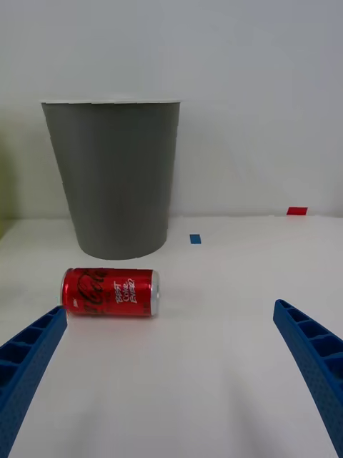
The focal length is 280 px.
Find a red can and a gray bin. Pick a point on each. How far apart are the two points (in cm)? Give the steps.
Red can: pixel (109, 292), depth ≈ 30.3 cm
Gray bin: pixel (113, 178), depth ≈ 37.8 cm
Gap across the image ≈ 13.7 cm
Depth gap = 37.8 - 30.3 = 7.5 cm
Total distance = √(gap across the image² + depth gap²) = √(13.7² + 7.5²) = 15.6 cm
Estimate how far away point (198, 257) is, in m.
0.452
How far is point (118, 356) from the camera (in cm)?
27.8
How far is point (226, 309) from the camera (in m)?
0.342
